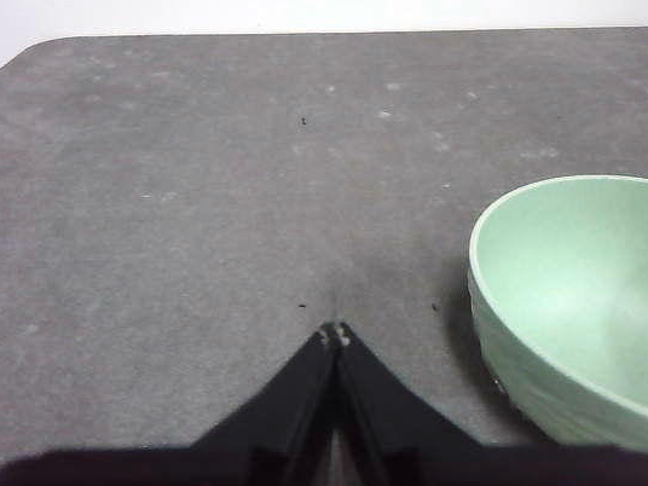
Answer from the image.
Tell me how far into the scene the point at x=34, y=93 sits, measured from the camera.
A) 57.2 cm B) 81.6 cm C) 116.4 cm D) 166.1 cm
A) 57.2 cm
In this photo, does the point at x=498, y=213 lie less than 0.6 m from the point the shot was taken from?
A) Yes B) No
A) Yes
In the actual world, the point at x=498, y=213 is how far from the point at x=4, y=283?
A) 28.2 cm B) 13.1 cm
A) 28.2 cm
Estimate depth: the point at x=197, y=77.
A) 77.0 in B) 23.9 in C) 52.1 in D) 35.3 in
B) 23.9 in
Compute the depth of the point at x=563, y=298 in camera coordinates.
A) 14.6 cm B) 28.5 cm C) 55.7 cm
B) 28.5 cm
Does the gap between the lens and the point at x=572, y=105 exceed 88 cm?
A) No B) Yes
A) No
